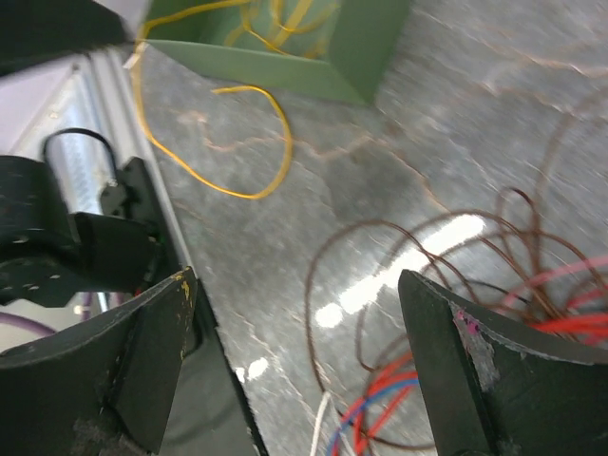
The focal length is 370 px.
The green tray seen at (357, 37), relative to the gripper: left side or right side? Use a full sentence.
For alignment with the green tray, the direction of travel is right.

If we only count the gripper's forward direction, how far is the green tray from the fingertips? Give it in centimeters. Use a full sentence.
Moving straight along its axis, the tool tip reaches the level of the green tray after 13.4 cm.

